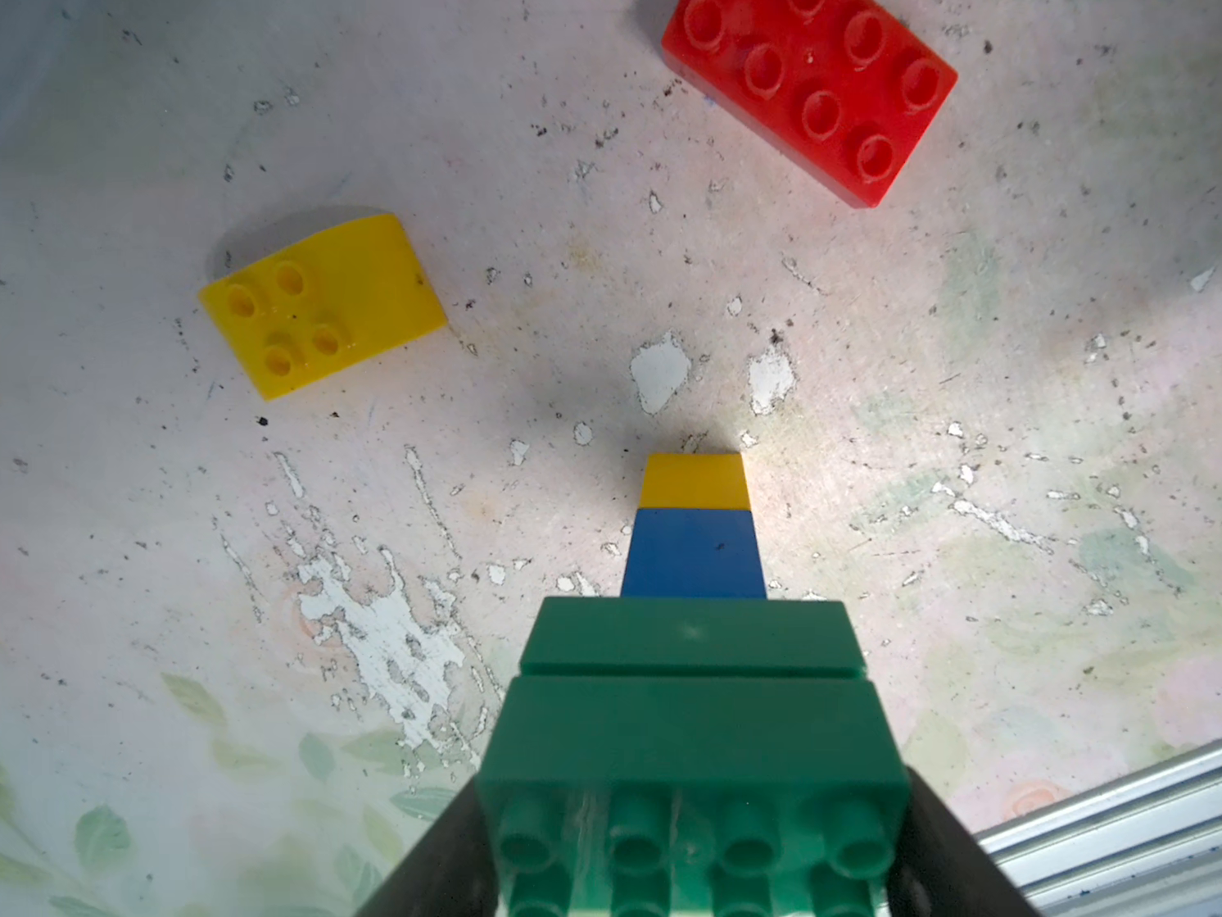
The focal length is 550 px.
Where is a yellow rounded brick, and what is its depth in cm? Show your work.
Pixel: (323, 306)
Opposite edges: (231, 348), (419, 262)
Span in pixels = √((419 - 231)² + (348 - 262)²) = 207 px
True span ≈ 5.7 cm
Depth = focal length × true span / span in pixels = 550 × 5.7 / 207 = 15.1 cm
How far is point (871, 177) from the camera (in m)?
0.13
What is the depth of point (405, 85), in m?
0.15
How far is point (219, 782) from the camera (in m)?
0.25
